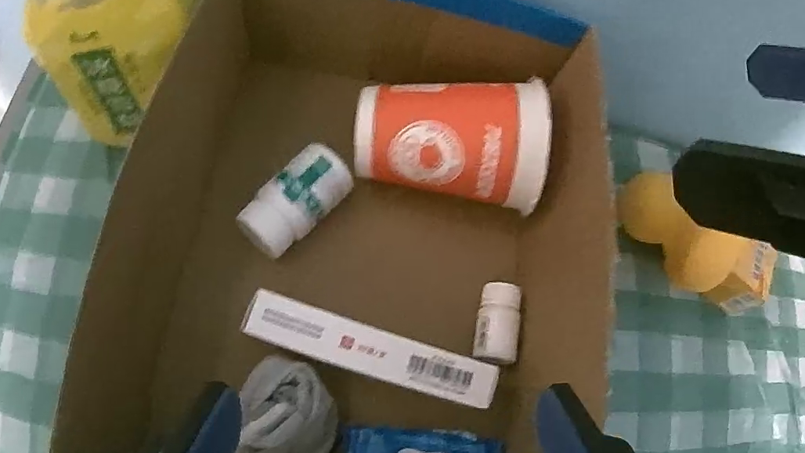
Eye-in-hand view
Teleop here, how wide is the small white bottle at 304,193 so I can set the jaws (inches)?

1.4 in.

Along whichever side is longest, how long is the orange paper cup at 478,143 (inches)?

4.2 in.

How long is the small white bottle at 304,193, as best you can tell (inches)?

2.7 in.

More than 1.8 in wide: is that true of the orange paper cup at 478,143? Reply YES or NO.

YES.

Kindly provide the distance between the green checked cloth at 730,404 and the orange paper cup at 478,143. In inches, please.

11.6 in.

